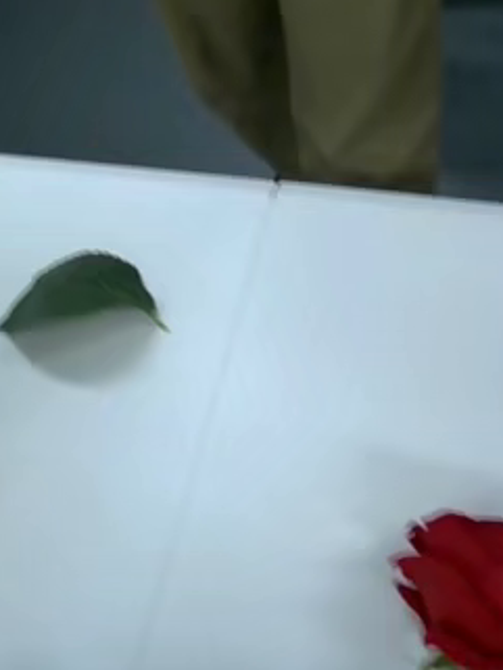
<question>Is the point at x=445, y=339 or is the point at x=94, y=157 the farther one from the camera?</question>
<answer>The point at x=94, y=157</answer>
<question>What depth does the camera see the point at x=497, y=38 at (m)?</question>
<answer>1.54 metres</answer>
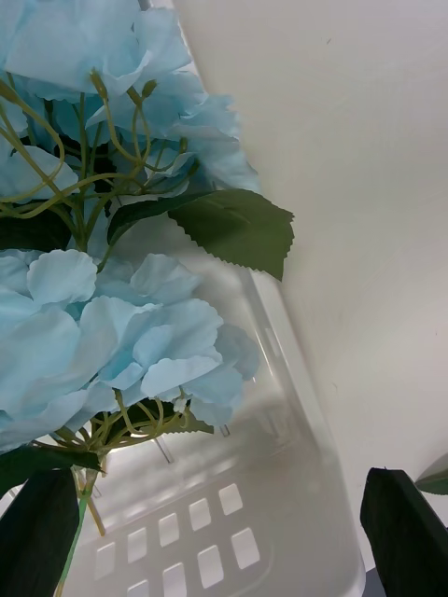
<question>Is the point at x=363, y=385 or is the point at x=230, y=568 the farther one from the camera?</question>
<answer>The point at x=363, y=385</answer>
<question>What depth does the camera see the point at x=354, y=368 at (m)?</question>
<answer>0.31 metres</answer>
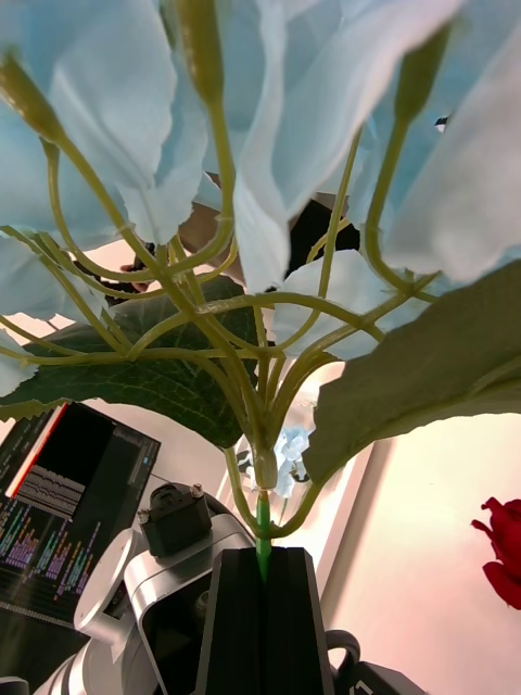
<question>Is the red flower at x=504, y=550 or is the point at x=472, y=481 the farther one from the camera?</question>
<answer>The point at x=472, y=481</answer>
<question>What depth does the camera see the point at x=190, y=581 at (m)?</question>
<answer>0.13 metres</answer>
